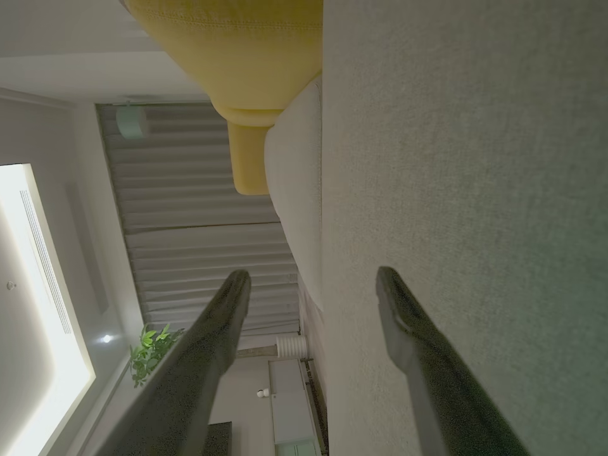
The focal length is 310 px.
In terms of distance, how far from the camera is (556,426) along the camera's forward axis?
4.04 inches

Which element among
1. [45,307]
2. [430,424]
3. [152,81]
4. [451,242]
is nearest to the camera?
[430,424]

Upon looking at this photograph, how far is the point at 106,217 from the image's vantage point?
3597mm

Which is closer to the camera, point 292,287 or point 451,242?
point 451,242

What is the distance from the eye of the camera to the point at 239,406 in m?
3.110

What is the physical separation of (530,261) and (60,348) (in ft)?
12.848

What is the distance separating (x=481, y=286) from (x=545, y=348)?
3.3 centimetres

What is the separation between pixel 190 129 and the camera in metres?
3.637

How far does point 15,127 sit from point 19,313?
5.096ft

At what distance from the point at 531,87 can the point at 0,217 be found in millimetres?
3370

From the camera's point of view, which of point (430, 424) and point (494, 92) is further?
point (494, 92)

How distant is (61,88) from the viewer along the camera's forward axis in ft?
8.118

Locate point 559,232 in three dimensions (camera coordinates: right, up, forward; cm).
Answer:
(8.5, -0.1, 10.1)

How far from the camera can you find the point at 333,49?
32.6cm

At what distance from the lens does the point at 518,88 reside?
111 millimetres

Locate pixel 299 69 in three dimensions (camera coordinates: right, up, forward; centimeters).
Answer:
(-1.0, 34.0, 69.9)

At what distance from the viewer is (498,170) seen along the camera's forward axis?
122mm

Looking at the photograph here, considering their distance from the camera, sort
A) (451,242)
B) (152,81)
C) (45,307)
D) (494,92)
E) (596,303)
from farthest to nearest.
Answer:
(45,307) > (152,81) > (451,242) > (494,92) > (596,303)

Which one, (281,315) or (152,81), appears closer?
(152,81)

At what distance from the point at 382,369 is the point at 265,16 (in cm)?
54.6

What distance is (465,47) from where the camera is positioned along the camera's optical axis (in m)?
0.134

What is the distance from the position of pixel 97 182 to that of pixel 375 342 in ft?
13.286

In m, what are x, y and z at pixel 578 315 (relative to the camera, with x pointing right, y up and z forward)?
(0.089, -0.028, 0.096)
